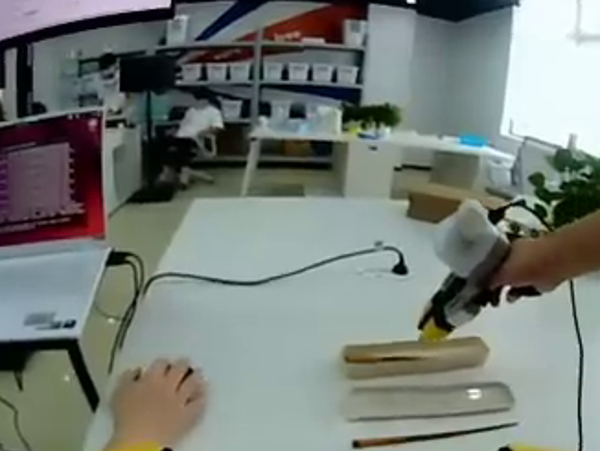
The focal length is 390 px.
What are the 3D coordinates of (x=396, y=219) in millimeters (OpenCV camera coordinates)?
(300, -20, 1193)

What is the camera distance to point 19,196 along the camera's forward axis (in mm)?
569

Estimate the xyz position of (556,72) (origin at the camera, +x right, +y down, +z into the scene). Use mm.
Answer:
(2541, -1675, 3144)

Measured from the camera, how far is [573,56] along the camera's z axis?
112.42 inches

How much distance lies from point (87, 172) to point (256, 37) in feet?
18.804

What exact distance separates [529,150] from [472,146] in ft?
2.462

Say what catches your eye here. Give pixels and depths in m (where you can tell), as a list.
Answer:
- tray (411,359): 0.534 m
- laptop (10,242)

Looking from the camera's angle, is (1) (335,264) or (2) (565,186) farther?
(2) (565,186)

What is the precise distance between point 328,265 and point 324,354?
0.314 m

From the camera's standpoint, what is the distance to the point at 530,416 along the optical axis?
1.374 ft

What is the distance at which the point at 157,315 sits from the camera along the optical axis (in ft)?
2.148

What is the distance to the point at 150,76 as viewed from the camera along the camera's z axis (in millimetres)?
3814

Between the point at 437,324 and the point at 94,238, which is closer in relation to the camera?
the point at 437,324

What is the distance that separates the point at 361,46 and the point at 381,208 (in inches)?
198.05

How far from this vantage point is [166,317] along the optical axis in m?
0.651

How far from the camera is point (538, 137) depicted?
3542 millimetres

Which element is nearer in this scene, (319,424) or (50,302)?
(319,424)

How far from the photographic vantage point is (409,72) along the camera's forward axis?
565.2 centimetres
